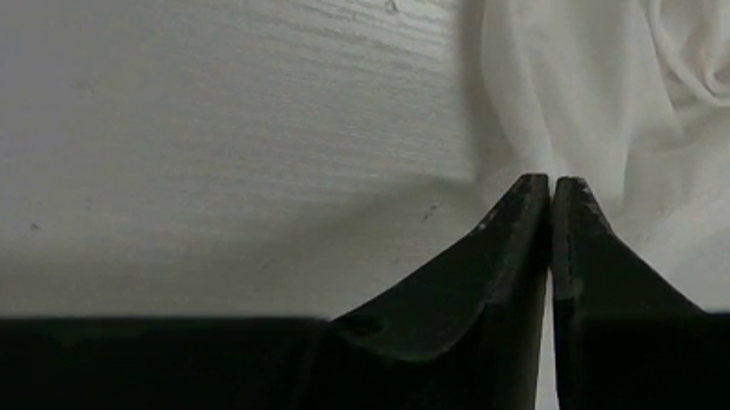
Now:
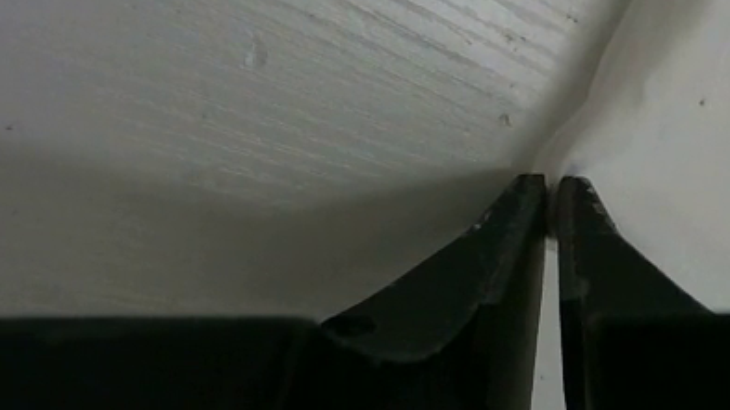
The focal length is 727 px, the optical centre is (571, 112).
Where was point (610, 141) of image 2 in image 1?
[511, 18]
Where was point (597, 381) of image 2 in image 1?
on the gripper
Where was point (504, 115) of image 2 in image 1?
[391, 3]
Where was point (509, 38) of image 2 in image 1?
out of view
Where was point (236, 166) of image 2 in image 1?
[124, 74]
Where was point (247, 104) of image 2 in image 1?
[122, 16]
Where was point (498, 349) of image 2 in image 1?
on the gripper
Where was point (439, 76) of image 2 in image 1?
out of view
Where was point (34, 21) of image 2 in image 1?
out of view
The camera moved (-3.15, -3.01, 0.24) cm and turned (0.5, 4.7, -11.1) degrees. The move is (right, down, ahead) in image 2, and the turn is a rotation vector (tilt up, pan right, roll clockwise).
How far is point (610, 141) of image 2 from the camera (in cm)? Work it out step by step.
Match in image 1: (511, 18)
Lens distortion: small
Without the rotation = (511, 18) rotated by (-0.5, -4.7, 11.1) degrees = (470, 8)
Shift in x = 470 - 610 = -140 px
Pixels from centre = 470 - 571 = -101 px
Depth = (focal length * move right - pixels from centre * move ahead) / shift = (727 * (-3.15) - (-101) * 0.24) / (-140) = (-2290.05 - (-24.24)) / (-140) = -2265.81 / (-140) = 16.2 cm
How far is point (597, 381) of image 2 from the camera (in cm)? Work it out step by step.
Match in image 1: it moves with the camera, so can't triangulate
Depth ≈ 4.2 cm
